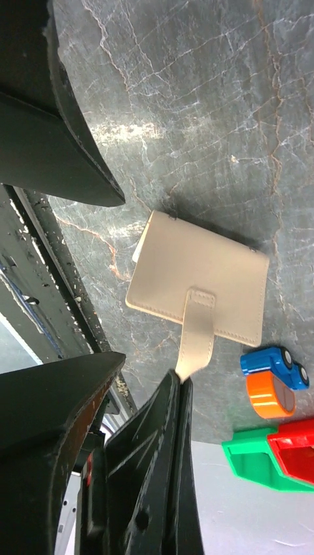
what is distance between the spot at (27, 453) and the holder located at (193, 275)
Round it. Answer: ~16 cm.
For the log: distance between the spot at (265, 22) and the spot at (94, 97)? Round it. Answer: ~11 cm.
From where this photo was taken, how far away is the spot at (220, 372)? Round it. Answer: ~43 cm.
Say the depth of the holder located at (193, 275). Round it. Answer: ~21 cm.
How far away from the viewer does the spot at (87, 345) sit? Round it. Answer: ~44 cm.
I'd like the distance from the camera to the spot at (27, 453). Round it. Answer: ~6 cm.
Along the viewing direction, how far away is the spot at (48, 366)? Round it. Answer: ~12 cm.
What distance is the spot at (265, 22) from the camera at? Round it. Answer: ~15 cm.
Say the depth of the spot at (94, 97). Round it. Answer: ~19 cm.
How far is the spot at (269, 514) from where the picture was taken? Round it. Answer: ~64 cm.
